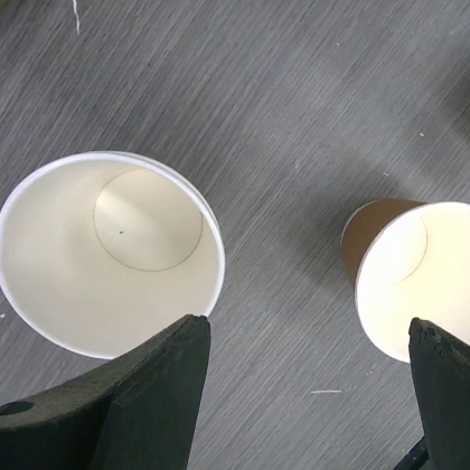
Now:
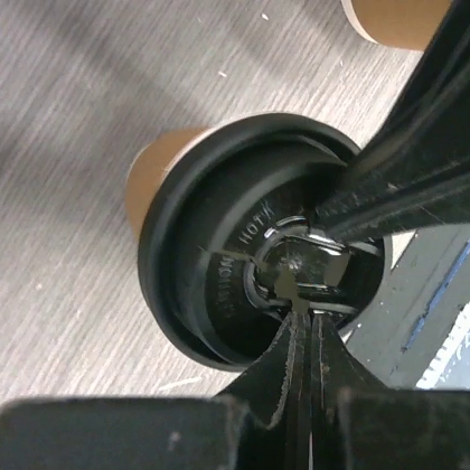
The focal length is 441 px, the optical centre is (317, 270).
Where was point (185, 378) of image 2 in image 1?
[330, 388]
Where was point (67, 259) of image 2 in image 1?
[268, 289]
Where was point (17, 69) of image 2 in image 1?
[261, 174]
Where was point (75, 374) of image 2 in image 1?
[259, 367]
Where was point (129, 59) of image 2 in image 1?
[325, 166]
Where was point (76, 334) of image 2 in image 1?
[265, 339]
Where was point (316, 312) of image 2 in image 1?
moved
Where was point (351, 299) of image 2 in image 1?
moved
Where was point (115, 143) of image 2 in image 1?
[309, 218]
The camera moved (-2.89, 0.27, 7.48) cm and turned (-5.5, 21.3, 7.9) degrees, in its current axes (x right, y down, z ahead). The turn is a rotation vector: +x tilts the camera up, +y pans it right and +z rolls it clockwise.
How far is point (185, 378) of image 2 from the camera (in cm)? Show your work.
Same point in image 1: (330, 388)
Lens distortion: small
Without the rotation = (330, 388) rotated by (5.5, -21.3, -7.9) degrees = (176, 357)
Shift in y = 357 - 378 = -21 px
Pixels from centre = 357 - 270 = 87 px
Depth = (focal length * move down - pixels from centre * move ahead) / shift = (441 * 0.27 - 87 * 7.48) / (-21) = (119.07 - 650.76) / (-21) = -531.69 / (-21) = 25.3 cm
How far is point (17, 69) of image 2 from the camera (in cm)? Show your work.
Same point in image 1: (261, 174)
Lens distortion: too large to triangulate
Depth by eye: about 16.6 cm
